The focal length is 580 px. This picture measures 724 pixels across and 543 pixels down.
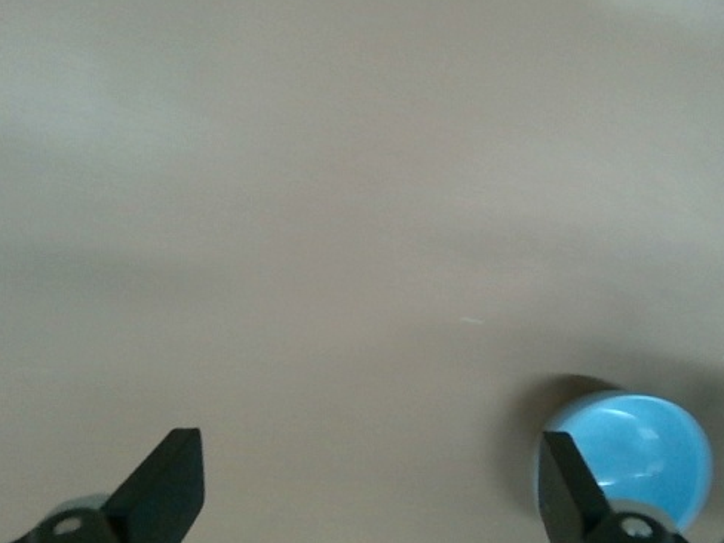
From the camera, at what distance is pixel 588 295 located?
0.456m

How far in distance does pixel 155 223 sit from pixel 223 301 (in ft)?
0.252

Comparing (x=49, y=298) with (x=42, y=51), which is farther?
(x=49, y=298)

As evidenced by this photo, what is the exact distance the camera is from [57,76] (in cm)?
42.0

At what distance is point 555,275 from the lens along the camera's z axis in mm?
453

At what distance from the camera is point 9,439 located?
1.514 ft

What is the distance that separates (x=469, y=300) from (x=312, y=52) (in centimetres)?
22.4

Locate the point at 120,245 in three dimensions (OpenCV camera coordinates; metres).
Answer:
(-0.178, -0.020, 0.440)

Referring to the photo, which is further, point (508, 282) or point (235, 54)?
point (508, 282)

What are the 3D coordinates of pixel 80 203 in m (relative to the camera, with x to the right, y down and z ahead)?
(-0.205, -0.050, 0.434)

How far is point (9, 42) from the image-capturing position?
41.5 centimetres

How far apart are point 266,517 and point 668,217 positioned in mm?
407

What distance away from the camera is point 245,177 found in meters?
0.435

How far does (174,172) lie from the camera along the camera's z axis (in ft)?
1.420

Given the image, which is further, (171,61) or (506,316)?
(506,316)

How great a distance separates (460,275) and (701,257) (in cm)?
20.2

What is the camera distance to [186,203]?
0.437 metres

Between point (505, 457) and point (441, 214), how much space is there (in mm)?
210

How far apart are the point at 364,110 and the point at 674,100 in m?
0.247

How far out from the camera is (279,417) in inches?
18.33

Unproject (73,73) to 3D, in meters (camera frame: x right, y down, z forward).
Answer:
(-0.206, -0.142, 0.420)
